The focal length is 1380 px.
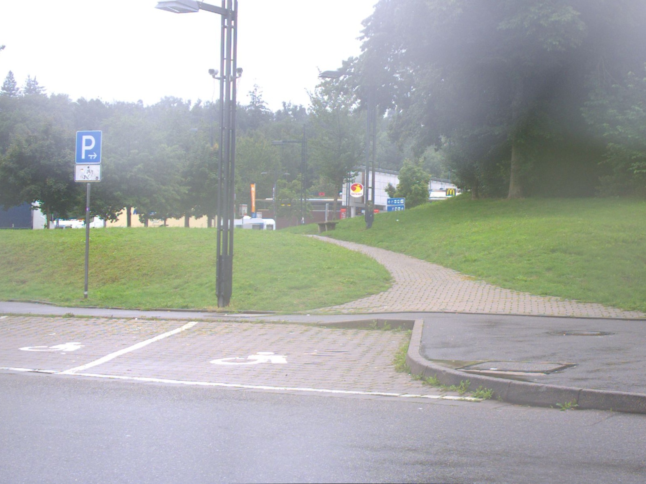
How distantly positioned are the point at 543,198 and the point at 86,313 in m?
25.4

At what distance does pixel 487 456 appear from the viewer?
896 cm

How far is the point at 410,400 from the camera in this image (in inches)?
481

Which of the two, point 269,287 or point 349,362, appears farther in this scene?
point 269,287

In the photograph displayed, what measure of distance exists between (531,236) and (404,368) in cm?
1812

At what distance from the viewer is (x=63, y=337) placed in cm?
1908

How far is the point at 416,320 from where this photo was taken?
62.0ft

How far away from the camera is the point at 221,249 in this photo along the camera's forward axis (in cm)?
2866

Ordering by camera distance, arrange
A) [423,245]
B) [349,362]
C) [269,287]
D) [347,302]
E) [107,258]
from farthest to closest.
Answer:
[423,245], [107,258], [269,287], [347,302], [349,362]

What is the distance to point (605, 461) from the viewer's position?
892 cm

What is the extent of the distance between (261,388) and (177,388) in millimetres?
822

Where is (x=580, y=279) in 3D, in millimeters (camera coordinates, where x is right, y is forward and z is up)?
(4865, 26097, -706)

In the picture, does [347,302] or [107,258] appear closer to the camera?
[347,302]

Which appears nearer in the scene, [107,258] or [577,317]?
[577,317]

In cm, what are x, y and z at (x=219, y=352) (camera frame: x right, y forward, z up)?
(-127, 1690, -134)

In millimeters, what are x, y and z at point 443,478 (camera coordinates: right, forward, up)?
(721, 8304, -1414)

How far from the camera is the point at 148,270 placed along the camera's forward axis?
2809cm

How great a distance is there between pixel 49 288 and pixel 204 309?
6.13 metres

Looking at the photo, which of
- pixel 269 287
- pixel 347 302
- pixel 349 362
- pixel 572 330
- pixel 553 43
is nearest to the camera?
pixel 349 362

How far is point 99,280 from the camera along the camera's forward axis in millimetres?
28148

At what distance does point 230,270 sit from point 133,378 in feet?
30.3

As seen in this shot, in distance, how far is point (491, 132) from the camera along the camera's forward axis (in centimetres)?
4510

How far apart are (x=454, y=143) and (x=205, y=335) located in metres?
38.7
